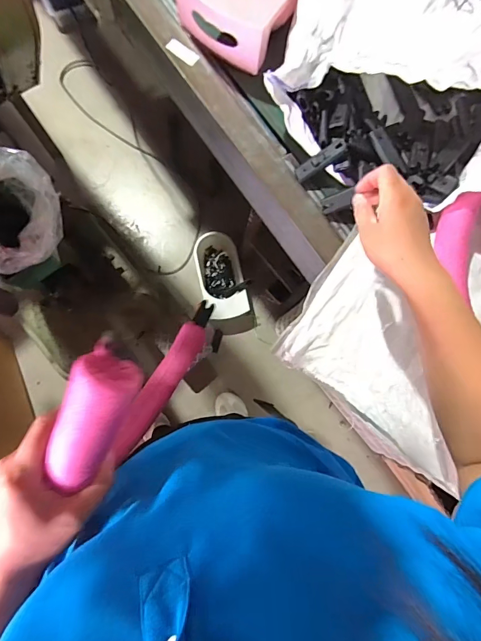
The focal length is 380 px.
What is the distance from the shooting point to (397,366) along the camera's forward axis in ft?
1.772

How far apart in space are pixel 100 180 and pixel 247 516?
4.543 feet

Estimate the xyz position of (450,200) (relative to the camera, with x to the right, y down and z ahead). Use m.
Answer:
(0.300, -0.171, 0.548)

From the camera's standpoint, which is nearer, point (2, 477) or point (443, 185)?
point (2, 477)

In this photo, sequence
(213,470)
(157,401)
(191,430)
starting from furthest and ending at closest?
(157,401) > (191,430) > (213,470)

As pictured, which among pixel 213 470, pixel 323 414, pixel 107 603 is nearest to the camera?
pixel 107 603

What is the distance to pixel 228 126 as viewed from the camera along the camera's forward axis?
0.583 m

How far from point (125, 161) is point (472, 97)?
113.7 cm

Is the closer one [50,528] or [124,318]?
[50,528]

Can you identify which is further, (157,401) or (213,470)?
(157,401)

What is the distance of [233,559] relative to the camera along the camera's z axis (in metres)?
0.210

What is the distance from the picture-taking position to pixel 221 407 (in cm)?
131.3

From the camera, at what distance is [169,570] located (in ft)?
0.708

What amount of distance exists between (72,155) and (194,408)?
99.1 centimetres

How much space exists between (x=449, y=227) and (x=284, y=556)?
0.525m

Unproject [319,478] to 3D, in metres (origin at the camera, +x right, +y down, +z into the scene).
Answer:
(0.055, 0.109, 0.266)

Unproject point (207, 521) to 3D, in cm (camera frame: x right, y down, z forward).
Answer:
(-2.1, 12.5, 24.0)

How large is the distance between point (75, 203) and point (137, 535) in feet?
4.469

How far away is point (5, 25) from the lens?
49.5 centimetres

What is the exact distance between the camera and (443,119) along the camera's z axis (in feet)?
1.955

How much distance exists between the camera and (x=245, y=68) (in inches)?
22.97

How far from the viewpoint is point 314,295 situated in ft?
1.792

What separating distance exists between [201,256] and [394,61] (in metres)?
0.949
